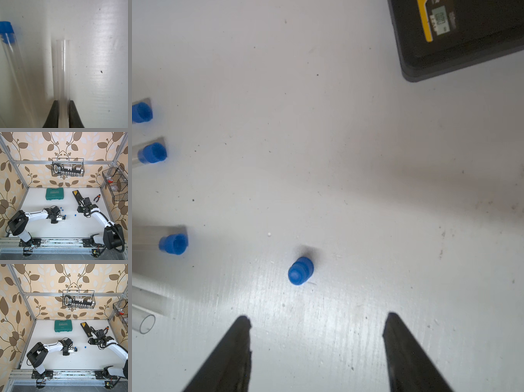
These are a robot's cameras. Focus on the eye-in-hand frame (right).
Is the black case @ (488,12) still farther away than 7 cm along the line the tool tip is pointing? Write 1 for yes and 0 for no.
1

Say whether the black case @ (488,12) is left of the gripper. Write 1 for yes and 0 for no.
0

Before grasping the blue stopper @ (174,243), does the gripper need to go left? Write 1 for yes and 0 for no.
1

